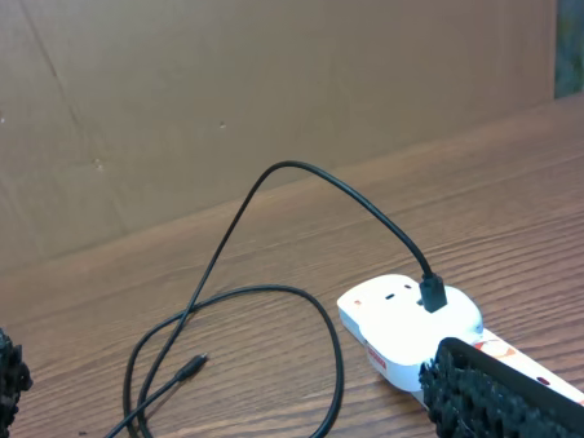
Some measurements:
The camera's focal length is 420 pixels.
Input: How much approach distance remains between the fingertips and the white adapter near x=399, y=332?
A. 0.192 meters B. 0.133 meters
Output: B.
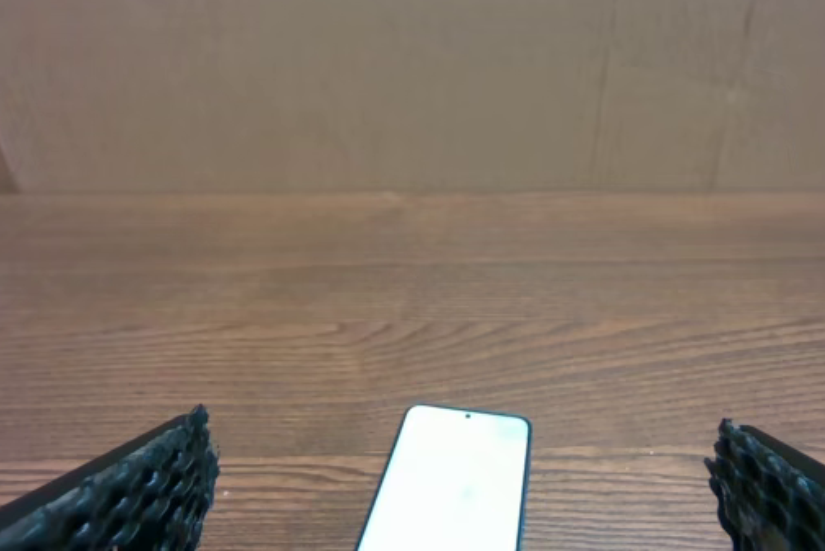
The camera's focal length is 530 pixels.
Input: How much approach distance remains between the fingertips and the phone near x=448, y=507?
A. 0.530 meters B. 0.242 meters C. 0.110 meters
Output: C.
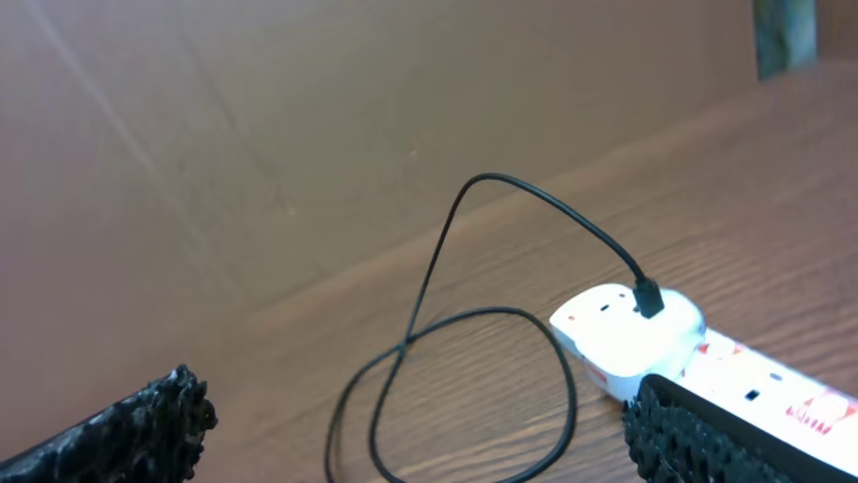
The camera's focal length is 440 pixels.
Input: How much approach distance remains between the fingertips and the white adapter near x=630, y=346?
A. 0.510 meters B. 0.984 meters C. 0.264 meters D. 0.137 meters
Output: D.
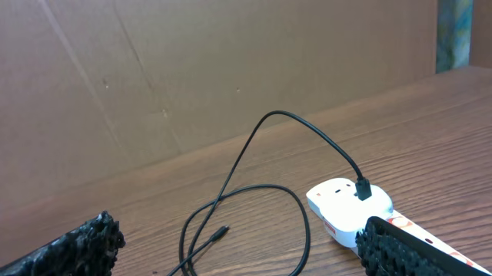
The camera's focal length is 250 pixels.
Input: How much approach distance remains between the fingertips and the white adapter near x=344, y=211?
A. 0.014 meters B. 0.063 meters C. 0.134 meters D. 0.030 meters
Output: C.
